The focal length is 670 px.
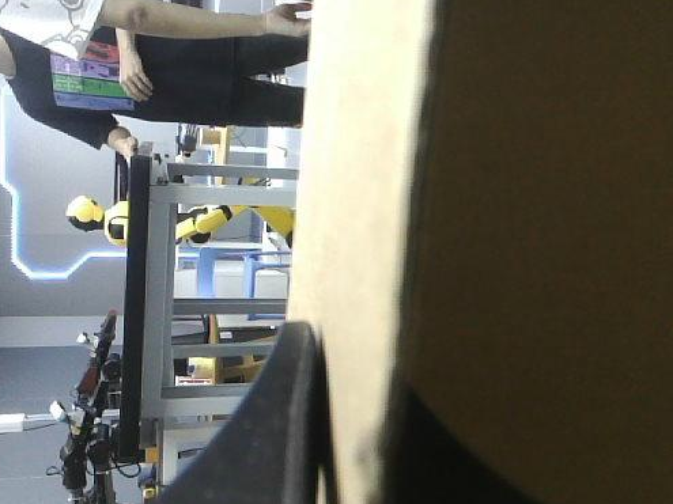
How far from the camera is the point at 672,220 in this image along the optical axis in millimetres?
85

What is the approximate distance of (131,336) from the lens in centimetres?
205.1

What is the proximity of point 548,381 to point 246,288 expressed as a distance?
4.184m

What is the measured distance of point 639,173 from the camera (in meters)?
0.083

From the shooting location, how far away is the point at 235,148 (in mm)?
4441

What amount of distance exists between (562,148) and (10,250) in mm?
5529

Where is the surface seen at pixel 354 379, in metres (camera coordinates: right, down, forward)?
(0.002, 0.017, 0.093)

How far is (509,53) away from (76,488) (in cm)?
262.2

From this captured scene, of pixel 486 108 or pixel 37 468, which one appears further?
pixel 37 468

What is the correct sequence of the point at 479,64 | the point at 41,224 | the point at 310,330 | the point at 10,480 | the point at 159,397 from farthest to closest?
the point at 41,224 → the point at 10,480 → the point at 159,397 → the point at 310,330 → the point at 479,64

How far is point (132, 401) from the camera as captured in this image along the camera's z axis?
2114 mm

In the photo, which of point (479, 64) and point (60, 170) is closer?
point (479, 64)

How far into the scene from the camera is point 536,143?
0.081 metres

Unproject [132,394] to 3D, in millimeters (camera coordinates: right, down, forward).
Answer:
(-626, 436, 2107)

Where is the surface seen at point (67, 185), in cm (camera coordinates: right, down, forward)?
(-200.1, -49.7, 495.3)

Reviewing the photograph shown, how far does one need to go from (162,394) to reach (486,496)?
220.6 cm

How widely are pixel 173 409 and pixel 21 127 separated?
3448mm

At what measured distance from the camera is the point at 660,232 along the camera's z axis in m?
0.085

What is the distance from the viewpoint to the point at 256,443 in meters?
0.081

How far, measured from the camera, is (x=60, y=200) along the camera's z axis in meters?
4.980

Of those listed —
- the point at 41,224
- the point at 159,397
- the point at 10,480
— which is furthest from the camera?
the point at 41,224

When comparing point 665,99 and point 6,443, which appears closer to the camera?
point 665,99
